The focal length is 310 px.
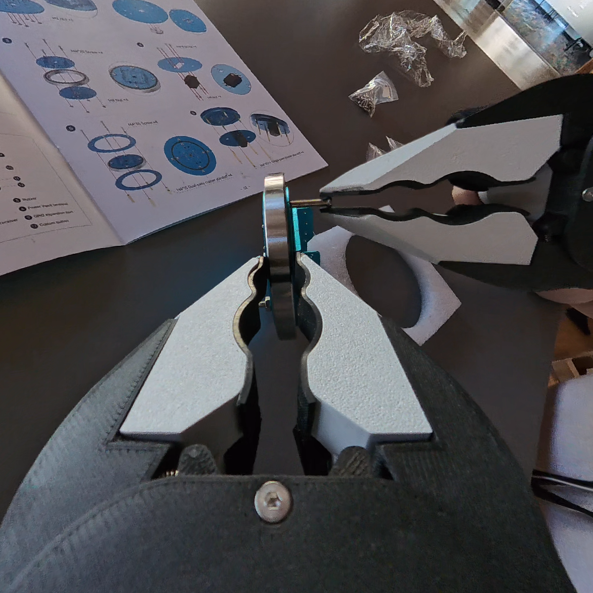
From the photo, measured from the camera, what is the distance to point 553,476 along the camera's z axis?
0.867 ft

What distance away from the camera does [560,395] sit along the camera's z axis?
327 millimetres

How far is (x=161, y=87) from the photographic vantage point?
0.810 feet

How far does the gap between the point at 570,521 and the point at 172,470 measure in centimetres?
31.9

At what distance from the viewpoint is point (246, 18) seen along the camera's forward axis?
34.9cm

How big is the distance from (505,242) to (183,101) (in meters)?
0.261

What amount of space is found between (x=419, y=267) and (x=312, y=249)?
0.118 meters

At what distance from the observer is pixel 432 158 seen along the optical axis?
13.9 centimetres

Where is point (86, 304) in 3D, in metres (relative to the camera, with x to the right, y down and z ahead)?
(-0.115, 0.003, 0.163)

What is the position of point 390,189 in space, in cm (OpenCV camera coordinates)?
(10.2, -12.0, 34.3)

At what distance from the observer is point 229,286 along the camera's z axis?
10.9 centimetres

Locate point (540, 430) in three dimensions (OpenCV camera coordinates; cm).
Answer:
(23.2, 12.6, 31.3)

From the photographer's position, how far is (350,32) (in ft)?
1.517

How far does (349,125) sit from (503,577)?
39.4cm

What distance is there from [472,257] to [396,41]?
0.507m

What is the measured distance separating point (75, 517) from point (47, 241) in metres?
0.155

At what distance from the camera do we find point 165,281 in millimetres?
188

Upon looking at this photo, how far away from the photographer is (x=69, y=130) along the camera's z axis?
194mm
